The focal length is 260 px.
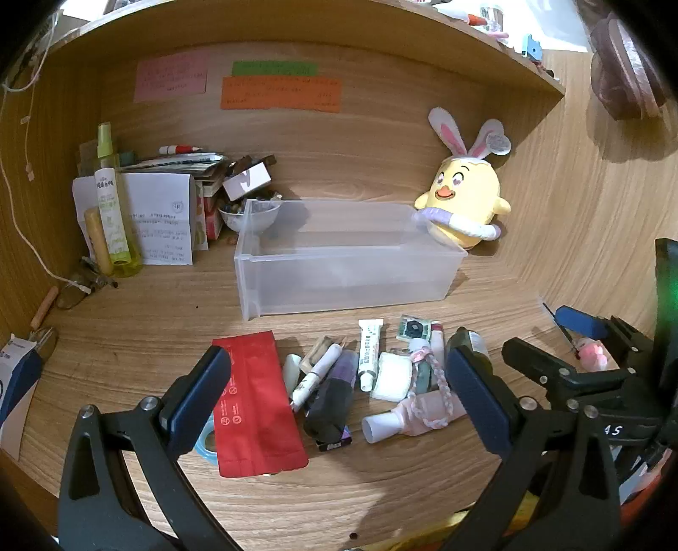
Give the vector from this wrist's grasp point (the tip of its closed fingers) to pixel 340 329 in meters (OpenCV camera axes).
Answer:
(0.002, 0.023, 0.138)

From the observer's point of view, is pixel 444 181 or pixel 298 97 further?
pixel 444 181

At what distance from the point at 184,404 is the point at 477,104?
0.649m

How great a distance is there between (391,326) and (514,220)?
34.5cm

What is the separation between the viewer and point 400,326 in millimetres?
268

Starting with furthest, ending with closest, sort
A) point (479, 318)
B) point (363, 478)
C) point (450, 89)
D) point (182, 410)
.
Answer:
point (450, 89) → point (479, 318) → point (363, 478) → point (182, 410)

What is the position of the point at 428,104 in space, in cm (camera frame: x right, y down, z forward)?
(17.7, -33.7, 41.4)

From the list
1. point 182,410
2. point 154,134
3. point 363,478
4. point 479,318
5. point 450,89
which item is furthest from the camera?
point 450,89

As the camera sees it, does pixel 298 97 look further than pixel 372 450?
Yes

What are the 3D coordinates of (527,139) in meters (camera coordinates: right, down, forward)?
(0.345, -0.248, 0.336)

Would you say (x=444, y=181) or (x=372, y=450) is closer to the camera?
(x=372, y=450)

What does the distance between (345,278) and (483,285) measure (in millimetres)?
250

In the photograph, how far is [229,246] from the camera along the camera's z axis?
384mm

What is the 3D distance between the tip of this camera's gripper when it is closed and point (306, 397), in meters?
0.071

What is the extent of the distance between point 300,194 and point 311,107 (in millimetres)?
166

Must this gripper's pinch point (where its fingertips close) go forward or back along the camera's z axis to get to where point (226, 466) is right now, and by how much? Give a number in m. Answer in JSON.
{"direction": "back", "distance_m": 0.021}

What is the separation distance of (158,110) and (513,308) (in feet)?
2.217

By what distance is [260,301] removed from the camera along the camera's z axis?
254mm

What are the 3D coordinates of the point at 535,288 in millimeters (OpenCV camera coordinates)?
(349, 25, 367)

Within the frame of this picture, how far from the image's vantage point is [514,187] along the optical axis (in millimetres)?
394

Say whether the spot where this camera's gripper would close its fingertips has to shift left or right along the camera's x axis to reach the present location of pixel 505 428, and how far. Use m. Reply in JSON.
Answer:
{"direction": "right", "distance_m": 0.048}

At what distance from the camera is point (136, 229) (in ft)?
0.939

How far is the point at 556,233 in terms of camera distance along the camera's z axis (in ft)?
1.030

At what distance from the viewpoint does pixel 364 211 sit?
15.56 inches

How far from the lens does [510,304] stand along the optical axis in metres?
0.336

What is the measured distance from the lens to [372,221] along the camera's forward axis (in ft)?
1.339

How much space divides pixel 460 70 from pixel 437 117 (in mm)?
117
